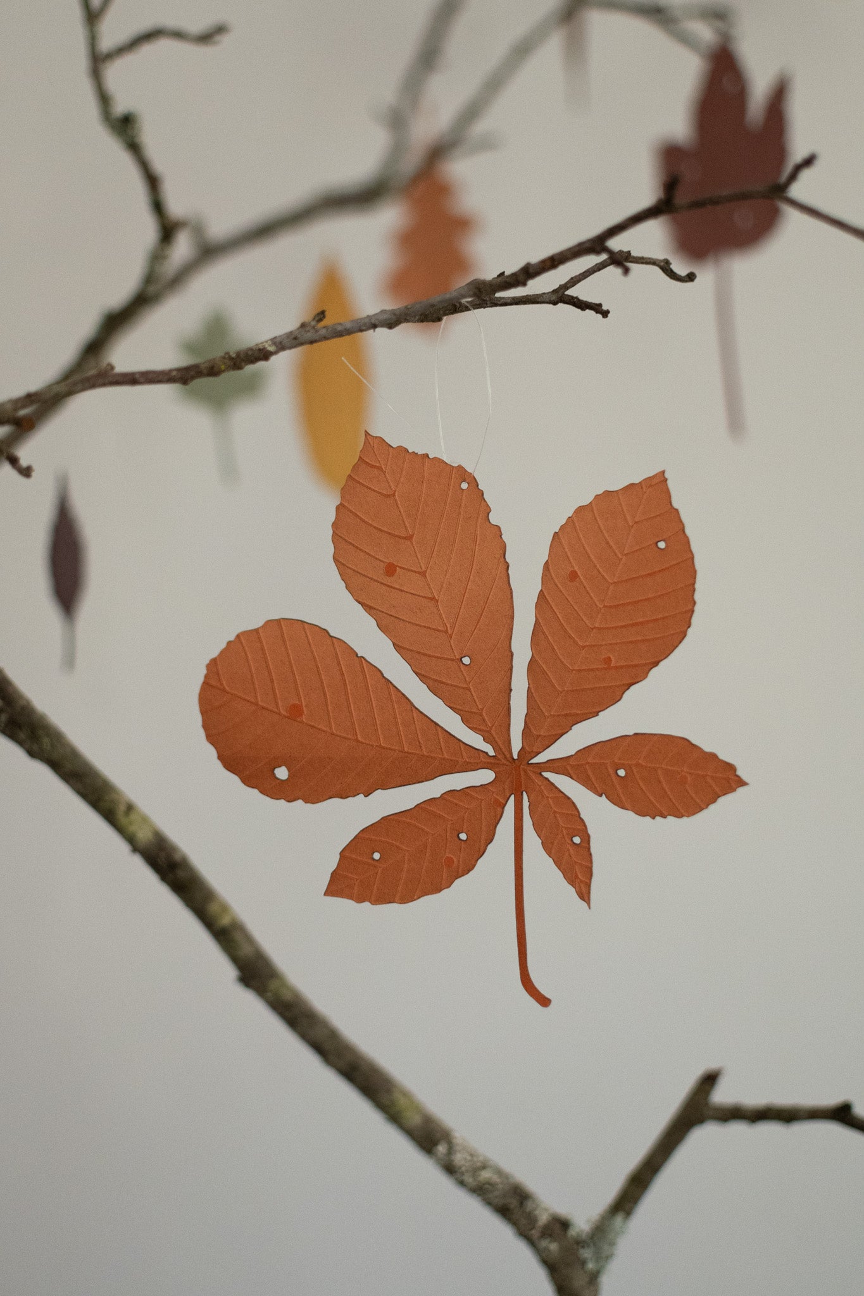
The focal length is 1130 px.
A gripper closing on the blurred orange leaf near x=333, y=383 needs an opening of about 2.2 cm.
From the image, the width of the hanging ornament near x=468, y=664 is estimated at 11.1 cm.
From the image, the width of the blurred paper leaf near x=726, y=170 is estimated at 3.2 cm.
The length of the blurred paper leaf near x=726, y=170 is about 10.4 cm.
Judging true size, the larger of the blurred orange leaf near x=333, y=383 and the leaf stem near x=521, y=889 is the blurred orange leaf.
